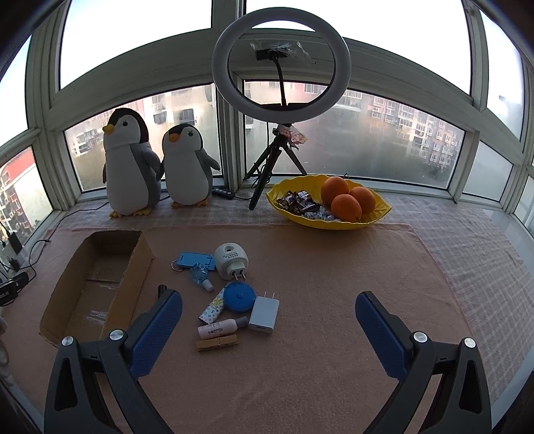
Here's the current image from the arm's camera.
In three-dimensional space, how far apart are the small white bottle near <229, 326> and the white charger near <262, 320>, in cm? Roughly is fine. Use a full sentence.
As the crow flies, the small white bottle near <229, 326> to the white charger near <262, 320> is 5 cm.
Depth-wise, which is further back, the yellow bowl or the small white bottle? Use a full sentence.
Out of the yellow bowl and the small white bottle, the one further from the camera is the yellow bowl.
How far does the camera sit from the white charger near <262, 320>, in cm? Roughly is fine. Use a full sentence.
Measured from the camera, the white charger near <262, 320> is 26 cm away.
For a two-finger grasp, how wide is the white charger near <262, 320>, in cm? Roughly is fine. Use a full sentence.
Width-wise, the white charger near <262, 320> comes in at 3 cm.
